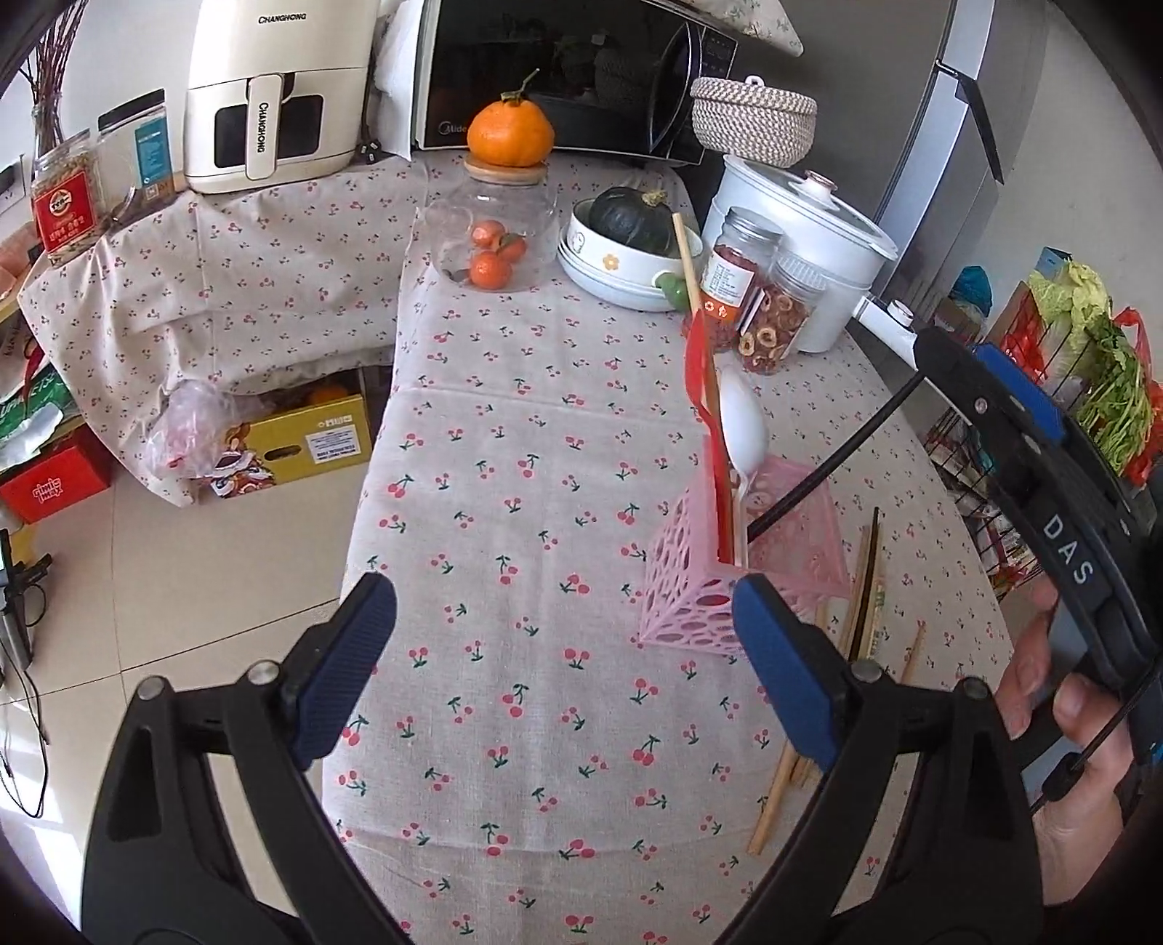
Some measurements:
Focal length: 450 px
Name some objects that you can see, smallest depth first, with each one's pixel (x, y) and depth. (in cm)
- white plastic spoon: [746, 435]; 18.5 cm
- pink plastic basket: [688, 595]; 18.6 cm
- wooden chopstick: [725, 503]; 20.1 cm
- orange pumpkin: [512, 131]; 31.9 cm
- white electric pot: [818, 227]; 34.4 cm
- glass jar: [745, 247]; 35.0 cm
- glass jar: [791, 288]; 35.5 cm
- white woven basket: [749, 119]; 37.2 cm
- glass jar: [498, 230]; 39.6 cm
- white bowl: [634, 266]; 39.9 cm
- dark green pumpkin: [636, 219]; 40.0 cm
- white bowl: [598, 283]; 42.3 cm
- yellow cardboard box: [294, 445]; 54.0 cm

